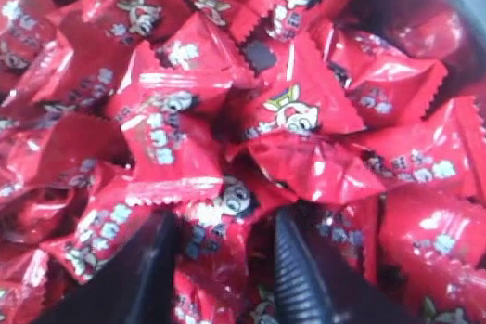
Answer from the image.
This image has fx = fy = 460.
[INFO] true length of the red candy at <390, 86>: 1 in.
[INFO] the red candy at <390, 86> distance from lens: 5 in.
